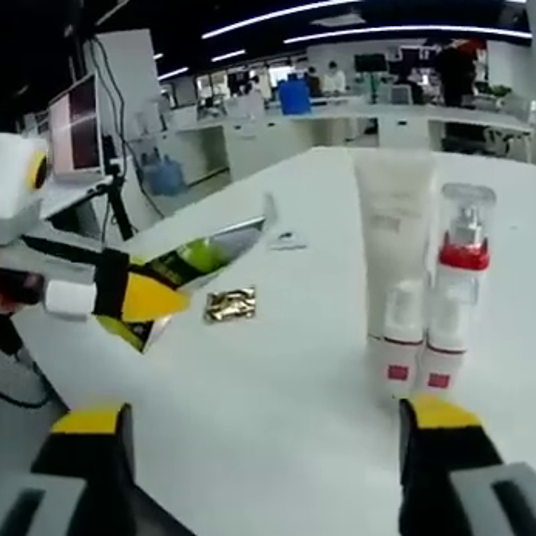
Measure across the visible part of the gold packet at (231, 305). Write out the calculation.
Actual span ≈ 6.2 cm
Edge pixels: (206, 309), (255, 302)
Span in pixels = √((255 - 206)² + (309 - 302)²) = 49 px
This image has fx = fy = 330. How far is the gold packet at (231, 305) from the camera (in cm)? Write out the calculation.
Depth = focal length · actual span / span in pixels = 330 · 6.2 / 49 = 41.8 cm
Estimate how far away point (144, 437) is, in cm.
23.9
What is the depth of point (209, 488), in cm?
19.3
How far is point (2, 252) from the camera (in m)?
0.144
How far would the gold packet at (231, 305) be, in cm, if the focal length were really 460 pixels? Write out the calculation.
Depth = focal length · actual span / span in pixels = 460 · 6.2 / 49 = 58.2 cm
